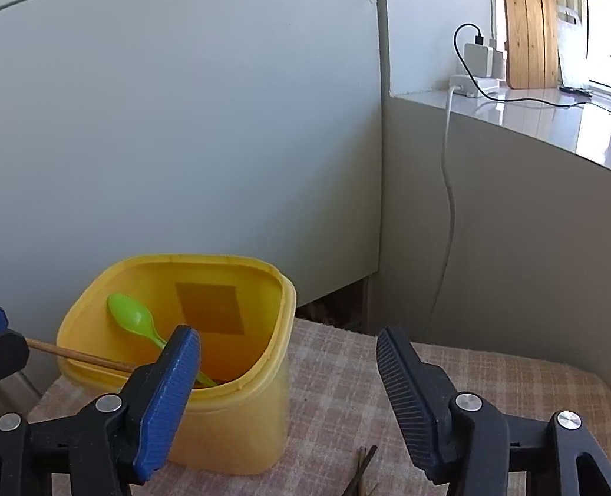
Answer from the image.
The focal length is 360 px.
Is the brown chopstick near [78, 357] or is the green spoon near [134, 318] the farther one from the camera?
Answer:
I'd go with the green spoon.
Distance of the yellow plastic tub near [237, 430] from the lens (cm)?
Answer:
18 cm or so.
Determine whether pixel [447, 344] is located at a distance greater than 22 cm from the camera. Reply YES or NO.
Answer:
YES.
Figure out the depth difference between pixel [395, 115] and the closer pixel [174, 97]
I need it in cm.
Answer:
Pixel [395, 115] is farther by 13 cm.
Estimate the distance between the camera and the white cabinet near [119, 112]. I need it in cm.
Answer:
Close to 32 cm.
